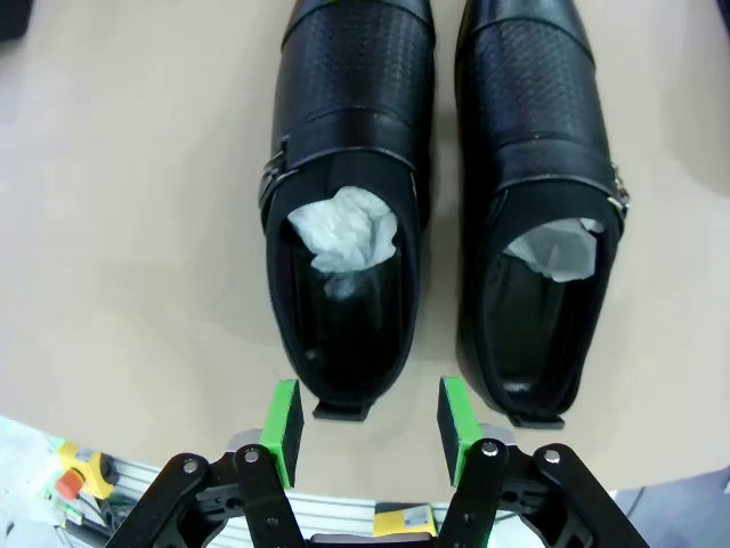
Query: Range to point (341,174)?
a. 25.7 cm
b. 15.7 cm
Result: b
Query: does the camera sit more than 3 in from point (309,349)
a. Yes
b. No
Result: a
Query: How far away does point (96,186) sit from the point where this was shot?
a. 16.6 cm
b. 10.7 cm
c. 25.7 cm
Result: c
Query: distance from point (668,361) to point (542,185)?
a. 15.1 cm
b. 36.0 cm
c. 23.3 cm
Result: c
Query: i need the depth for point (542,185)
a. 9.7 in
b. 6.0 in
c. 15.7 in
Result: b
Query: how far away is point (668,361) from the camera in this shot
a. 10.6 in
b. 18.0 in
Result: a
